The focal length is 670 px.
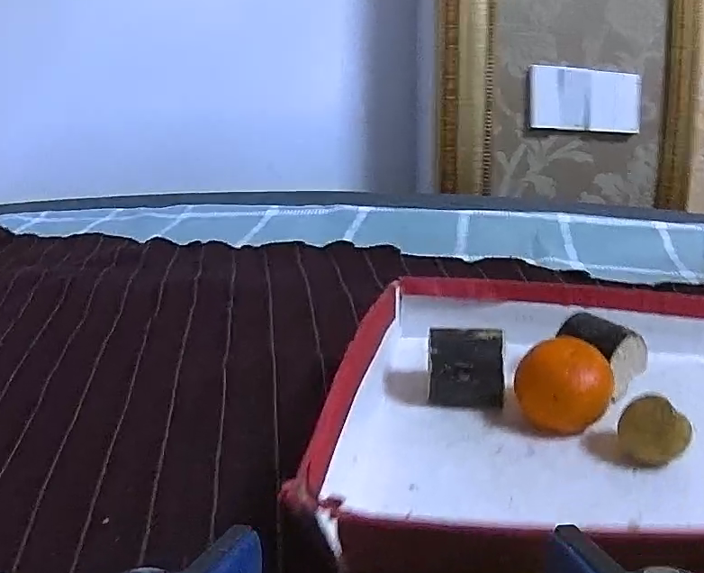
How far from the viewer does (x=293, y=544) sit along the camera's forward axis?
0.223 meters

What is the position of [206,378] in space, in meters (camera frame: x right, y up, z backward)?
(-0.074, -0.046, -0.336)

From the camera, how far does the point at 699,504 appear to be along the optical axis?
225 millimetres

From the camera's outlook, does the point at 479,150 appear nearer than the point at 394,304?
No

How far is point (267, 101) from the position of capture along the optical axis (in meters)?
0.943

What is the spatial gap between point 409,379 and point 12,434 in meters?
0.196

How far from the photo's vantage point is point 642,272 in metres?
0.490

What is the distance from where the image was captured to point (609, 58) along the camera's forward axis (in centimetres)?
88.9

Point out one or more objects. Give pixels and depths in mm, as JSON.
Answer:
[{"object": "dark striped cloth", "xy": [50, 408], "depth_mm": 311}, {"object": "red-walled white tray", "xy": [353, 371], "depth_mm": 278}, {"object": "checked blue sheet", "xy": [320, 222], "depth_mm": 597}, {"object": "yellow-green fruit", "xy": [653, 427], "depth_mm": 246}]

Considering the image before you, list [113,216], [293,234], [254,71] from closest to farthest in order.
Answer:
[293,234] → [113,216] → [254,71]

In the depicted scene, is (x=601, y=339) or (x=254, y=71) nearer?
(x=601, y=339)

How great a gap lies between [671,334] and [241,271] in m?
0.288

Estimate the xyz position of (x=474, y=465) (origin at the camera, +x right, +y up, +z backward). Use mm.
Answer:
(49, -71, -259)

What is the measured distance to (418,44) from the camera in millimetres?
926

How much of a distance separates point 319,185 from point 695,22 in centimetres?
62.6

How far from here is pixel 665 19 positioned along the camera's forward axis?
87.9 centimetres

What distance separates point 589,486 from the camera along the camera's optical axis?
24.2 cm

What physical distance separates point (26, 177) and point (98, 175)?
11.6 centimetres
